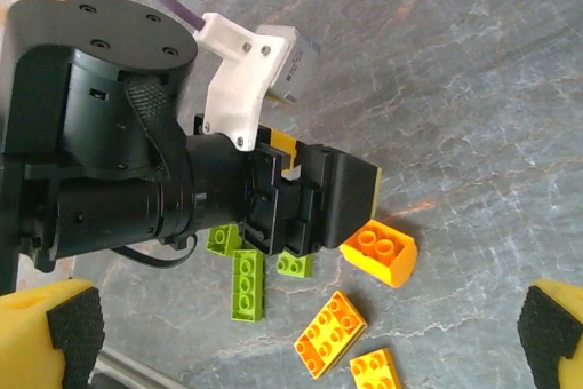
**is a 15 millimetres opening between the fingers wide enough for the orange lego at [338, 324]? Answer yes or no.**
No

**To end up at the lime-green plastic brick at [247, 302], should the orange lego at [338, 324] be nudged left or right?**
left

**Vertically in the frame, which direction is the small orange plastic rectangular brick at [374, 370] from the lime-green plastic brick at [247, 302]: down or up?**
down

